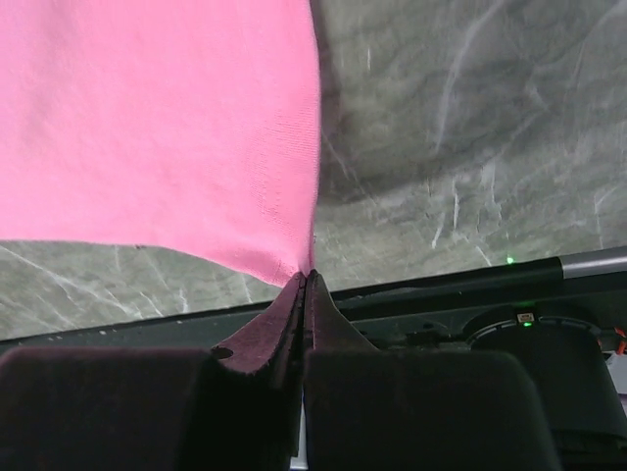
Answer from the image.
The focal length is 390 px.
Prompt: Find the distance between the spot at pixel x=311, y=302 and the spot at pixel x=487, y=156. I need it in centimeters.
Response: They're about 8.5 cm apart.

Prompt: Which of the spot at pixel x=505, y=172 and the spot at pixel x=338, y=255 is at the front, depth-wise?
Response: It's the spot at pixel x=505, y=172.

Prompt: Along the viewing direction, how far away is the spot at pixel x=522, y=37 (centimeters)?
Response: Approximately 10.7 cm.

